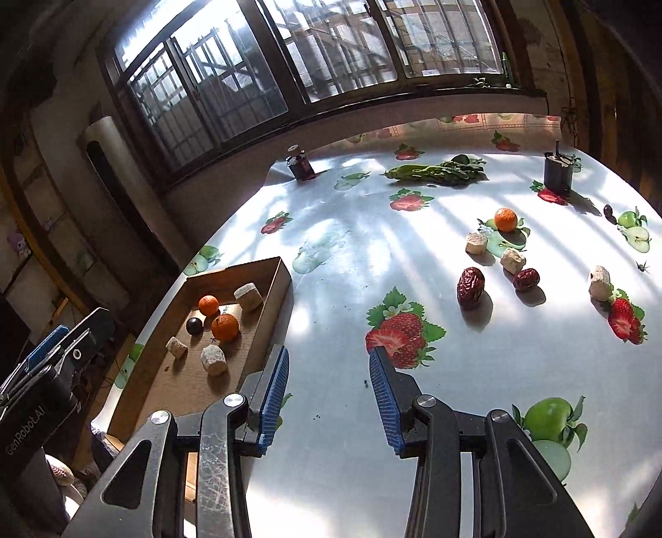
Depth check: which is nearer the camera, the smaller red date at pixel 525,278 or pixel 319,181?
The smaller red date at pixel 525,278 is closest.
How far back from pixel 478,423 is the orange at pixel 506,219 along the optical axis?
The orange at pixel 506,219 is 18.5 cm farther back.
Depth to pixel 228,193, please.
157.5 cm.
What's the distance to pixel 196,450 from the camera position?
Close to 6.2 cm.
